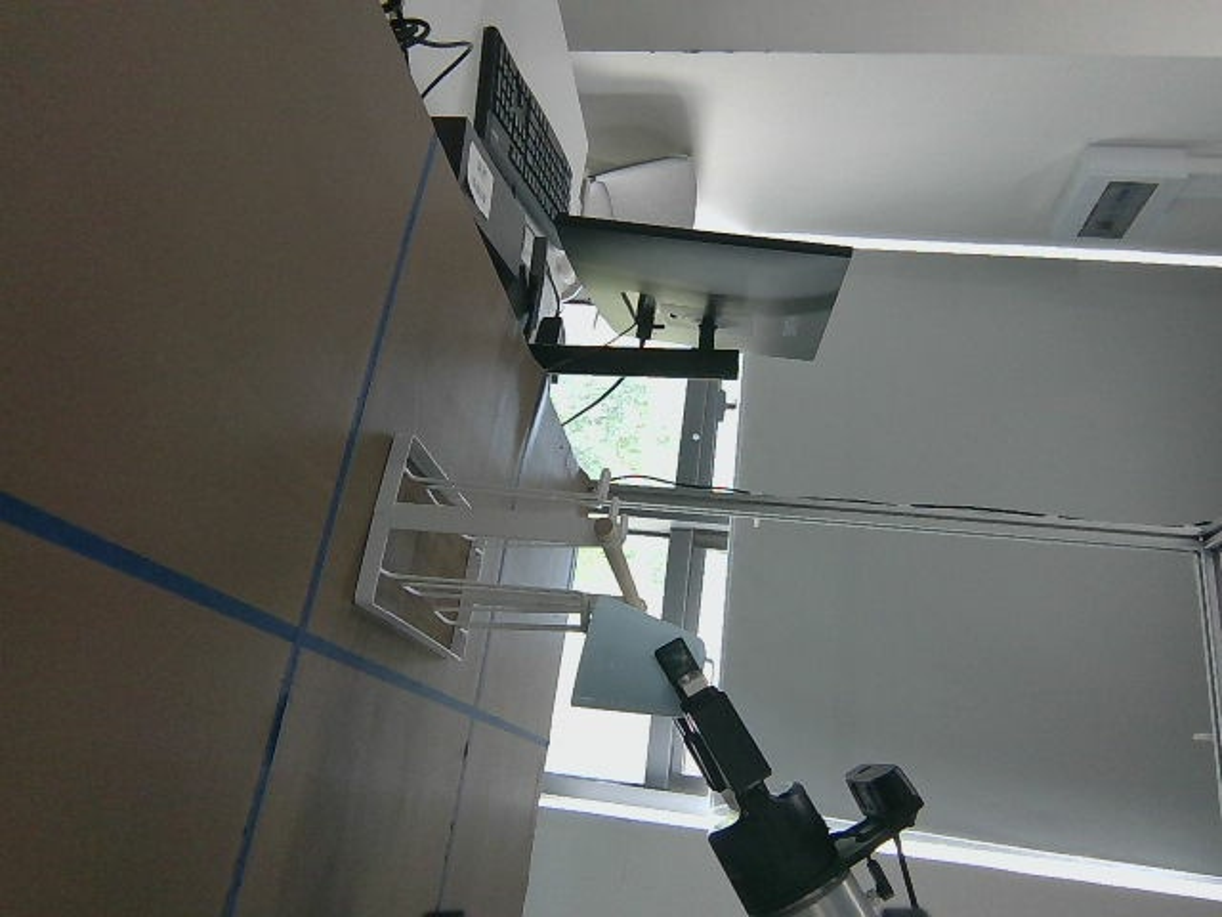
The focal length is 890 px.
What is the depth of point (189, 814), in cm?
44.9
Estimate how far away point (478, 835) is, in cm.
96.5
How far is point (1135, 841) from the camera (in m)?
2.263
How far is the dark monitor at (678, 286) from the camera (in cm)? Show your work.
Physical size ~ 31.2 cm
Edge pixels: (577, 275), (833, 304)
Apparent size = sqrt((833 - 577)**2 + (304 - 275)**2) = 258 px
Distance from the camera = focal length * physical size / apparent size = 890 * 31.2 / 258 = 107.6 cm
